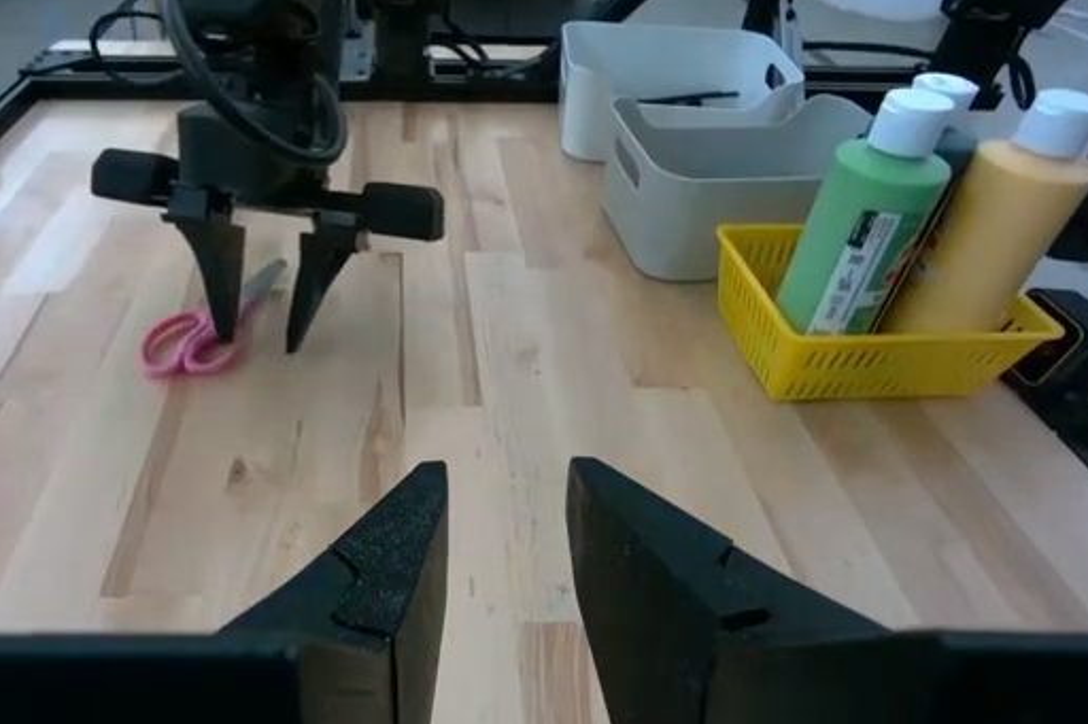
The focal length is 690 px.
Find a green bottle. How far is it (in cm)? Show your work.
Location: (880, 192)
Opposite edges: (808, 331), (931, 91)
Span in the image = sqrt((931 - 808)**2 + (331 - 91)**2) = 270 px
Actual span ~ 12.2 cm
Distance = focal length * actual span / span in the image = 690 * 12.2 / 270 = 31.2 cm
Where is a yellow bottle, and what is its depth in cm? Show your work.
Location: (1031, 177)
Opposite edges: (957, 193), (1044, 251)
Span in the image = sqrt((1044 - 957)**2 + (251 - 193)**2) = 105 px
Actual span ~ 4.9 cm
Distance = focal length * actual span / span in the image = 690 * 4.9 / 105 = 32.2 cm
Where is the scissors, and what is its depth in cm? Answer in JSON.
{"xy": [181, 347], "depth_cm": 40.7}
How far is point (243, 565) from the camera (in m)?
0.307
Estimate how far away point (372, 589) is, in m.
0.065
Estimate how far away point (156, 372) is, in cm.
39.5
